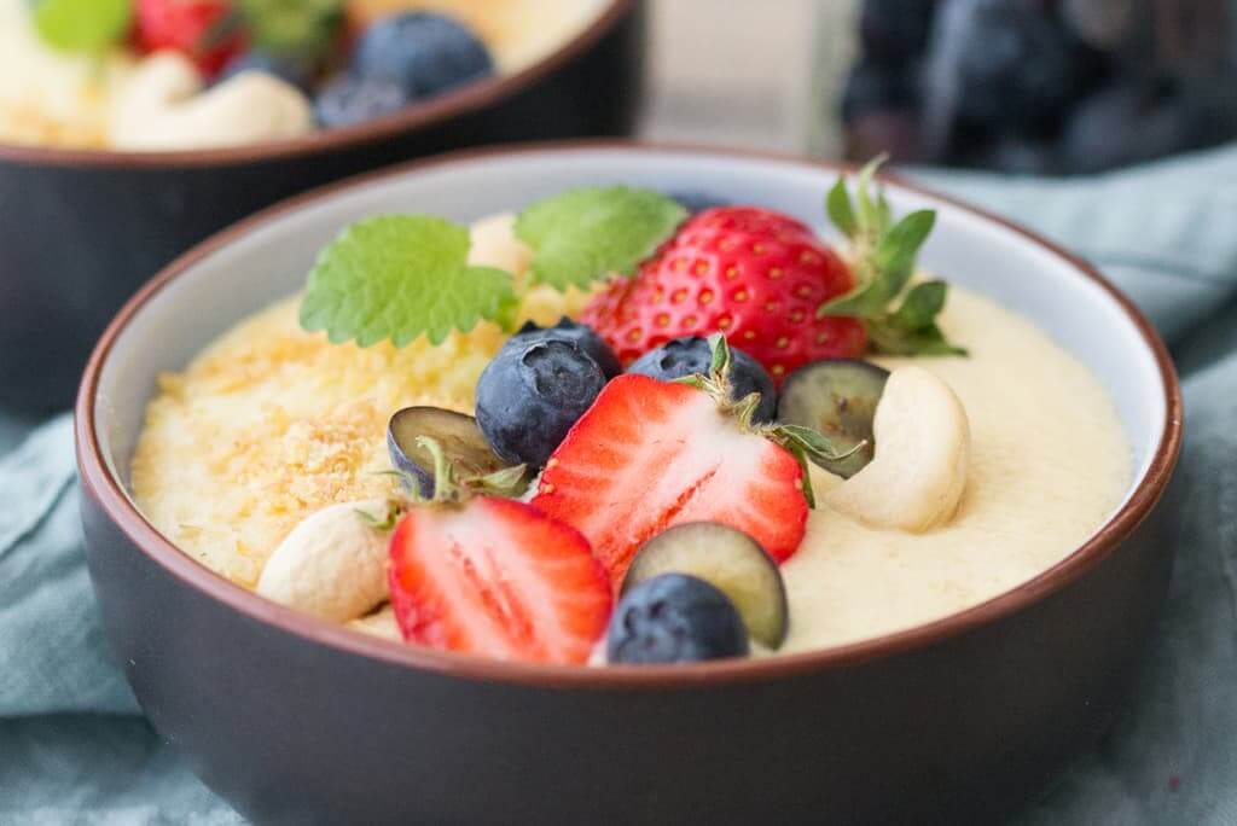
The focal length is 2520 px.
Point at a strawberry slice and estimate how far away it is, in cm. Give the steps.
Location: (668, 473)
Endpoints: (550, 461), (802, 486)
Size in the image = √((802 - 550)² + (486 - 461)²) = 253 px
True size ≈ 2.8 cm
Distance = focal length × true size / size in the image = 2520 × 2.8 / 253 = 27.9 cm
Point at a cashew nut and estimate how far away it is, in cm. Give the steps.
Location: (202, 111)
Endpoints: (112, 106), (311, 111)
Size in the image = √((311 - 112)² + (111 - 106)²) = 199 px
True size ≈ 3.1 cm
Distance = focal length × true size / size in the image = 2520 × 3.1 / 199 = 39.3 cm
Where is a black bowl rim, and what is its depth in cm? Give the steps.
Location: (616, 674)
Endpoints: (82, 473), (1157, 496)
Size in the image = √((1157 - 82)² + (496 - 473)²) = 1075 px
True size ≈ 11.4 cm
Distance = focal length × true size / size in the image = 2520 × 11.4 / 1075 = 26.7 cm
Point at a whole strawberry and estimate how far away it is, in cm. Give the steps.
Location: (783, 285)
Endpoints: (590, 303), (939, 280)
Size in the image = √((939 - 590)² + (303 - 280)²) = 350 px
True size ≈ 4.4 cm
Distance = focal length × true size / size in the image = 2520 × 4.4 / 350 = 31.7 cm
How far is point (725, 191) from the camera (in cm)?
36.6
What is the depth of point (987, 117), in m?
0.440
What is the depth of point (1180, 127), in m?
0.433
